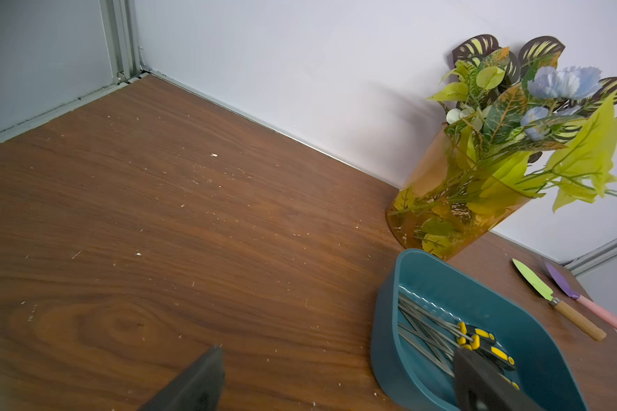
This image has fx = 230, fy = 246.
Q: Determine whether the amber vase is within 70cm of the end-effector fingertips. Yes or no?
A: Yes.
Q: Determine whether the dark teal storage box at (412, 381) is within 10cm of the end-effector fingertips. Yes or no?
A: No.
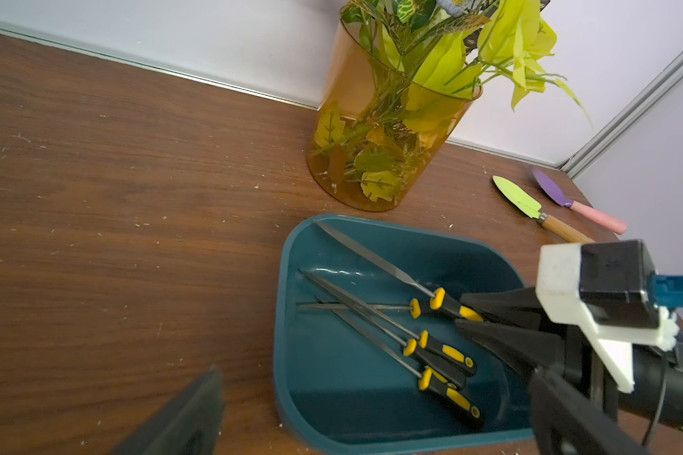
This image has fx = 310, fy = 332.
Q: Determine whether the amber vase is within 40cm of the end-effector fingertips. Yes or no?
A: Yes.
